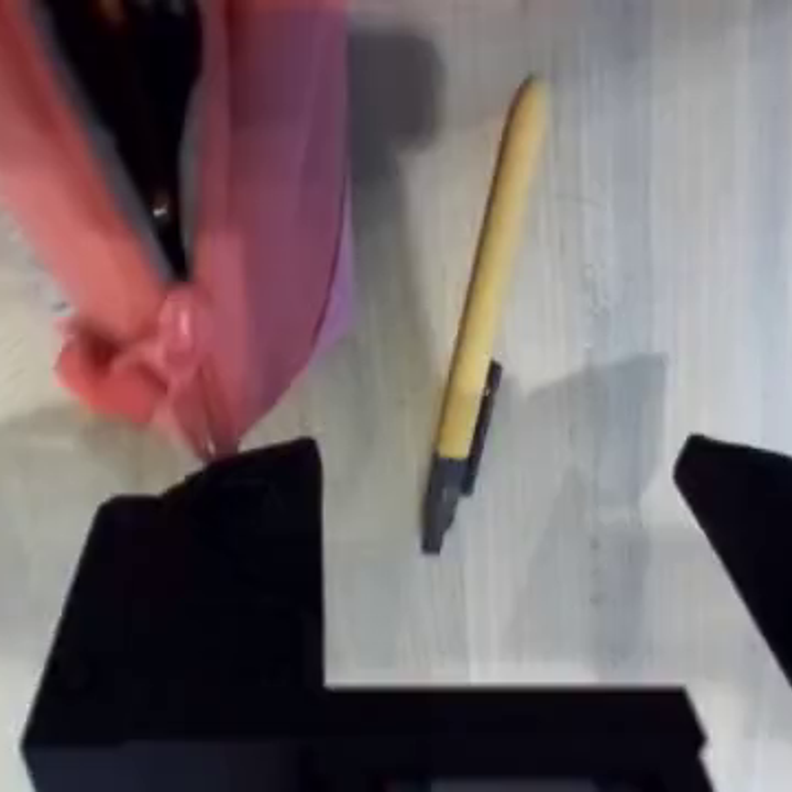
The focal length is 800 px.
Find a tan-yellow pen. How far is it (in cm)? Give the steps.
Location: (474, 375)
Opposite edges: (438, 551), (535, 79)
Span in pixels = sqrt((535 - 438)^2 + (551 - 79)^2) = 482 px
Actual span: about 14.7 cm
Distance = focal length * actual span / span in pixels = 800 * 14.7 / 482 = 24.4 cm
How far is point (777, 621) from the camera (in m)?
0.17
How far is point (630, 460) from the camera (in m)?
0.27
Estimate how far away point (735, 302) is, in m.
0.26
